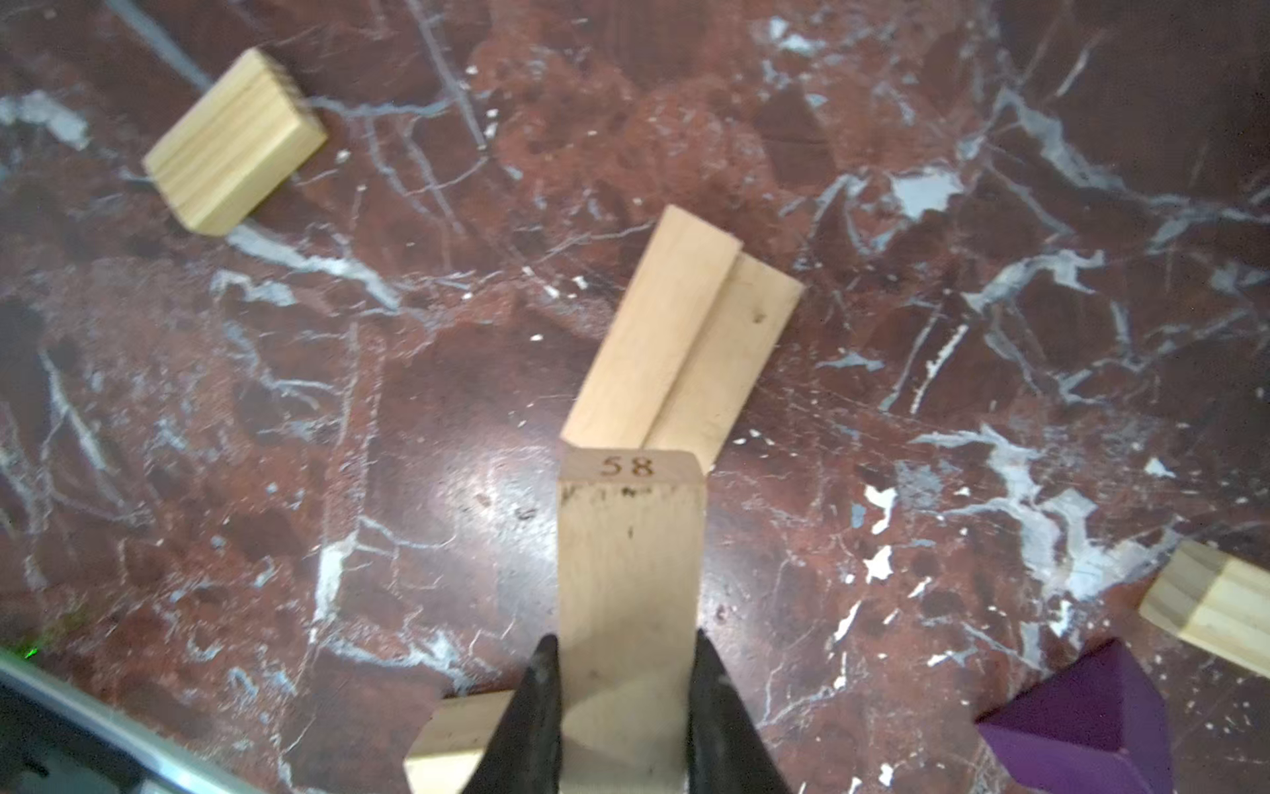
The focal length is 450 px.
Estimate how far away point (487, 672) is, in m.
0.19
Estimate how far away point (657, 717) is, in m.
0.08
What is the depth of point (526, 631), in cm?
18.7
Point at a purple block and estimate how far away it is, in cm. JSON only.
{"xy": [1078, 737], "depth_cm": 14.7}
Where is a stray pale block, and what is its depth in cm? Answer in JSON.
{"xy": [447, 751], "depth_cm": 16.6}
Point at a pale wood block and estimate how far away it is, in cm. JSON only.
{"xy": [249, 130], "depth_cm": 16.1}
